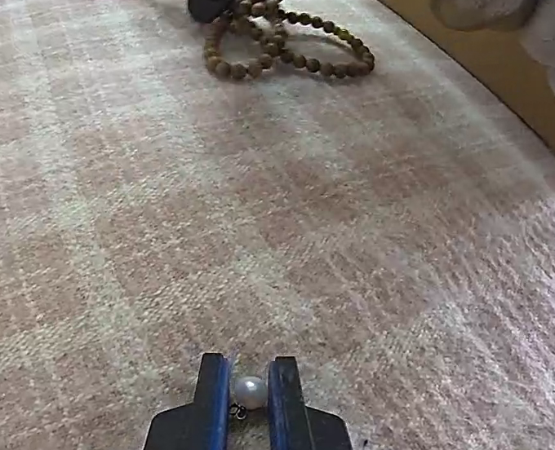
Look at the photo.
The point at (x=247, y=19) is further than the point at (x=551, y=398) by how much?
9.9 cm
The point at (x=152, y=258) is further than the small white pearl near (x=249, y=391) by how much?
2.3 cm
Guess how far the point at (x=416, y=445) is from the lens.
12.1 cm
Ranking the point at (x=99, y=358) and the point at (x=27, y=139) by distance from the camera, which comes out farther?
the point at (x=27, y=139)
